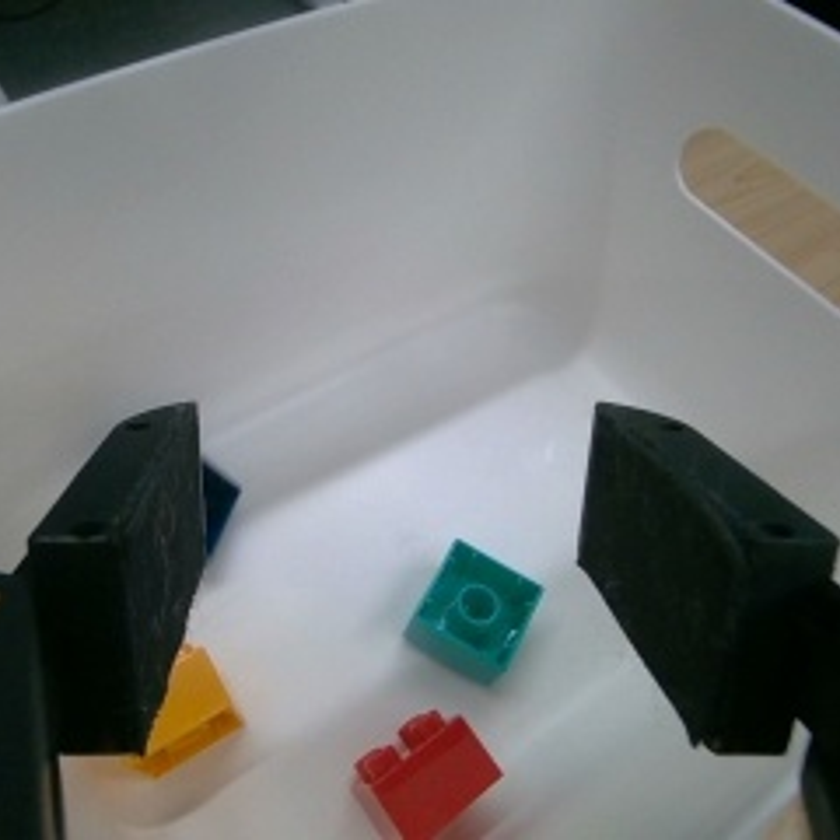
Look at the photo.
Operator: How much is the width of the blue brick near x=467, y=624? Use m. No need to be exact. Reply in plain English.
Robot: To fit around the blue brick near x=467, y=624, the fingers should spread 0.03 m.
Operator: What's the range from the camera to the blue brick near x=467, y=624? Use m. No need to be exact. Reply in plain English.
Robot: The blue brick near x=467, y=624 is at a depth of 0.23 m.
